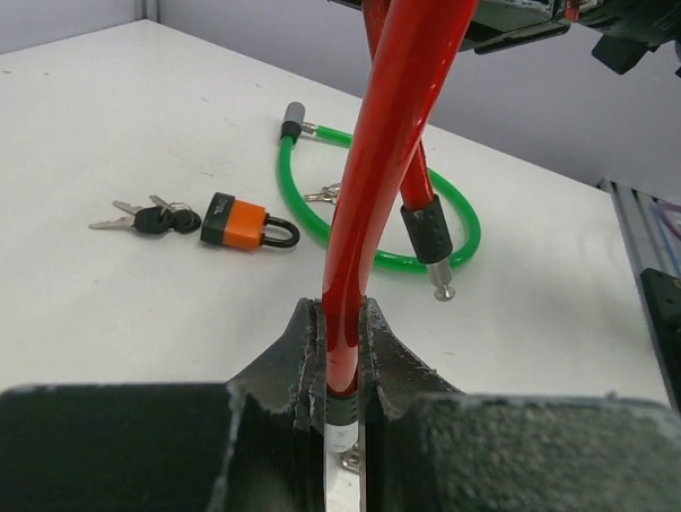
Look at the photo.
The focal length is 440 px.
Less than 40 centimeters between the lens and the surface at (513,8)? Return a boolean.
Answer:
True
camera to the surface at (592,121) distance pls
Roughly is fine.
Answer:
58 centimeters, roughly.
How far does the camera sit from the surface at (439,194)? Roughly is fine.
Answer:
Roughly 47 centimeters from the viewpoint.
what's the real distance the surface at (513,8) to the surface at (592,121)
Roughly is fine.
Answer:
Roughly 51 centimeters.
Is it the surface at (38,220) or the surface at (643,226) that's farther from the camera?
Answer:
The surface at (643,226), it's more distant.
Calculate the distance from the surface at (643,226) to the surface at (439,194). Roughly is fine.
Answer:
Close to 27 centimeters.
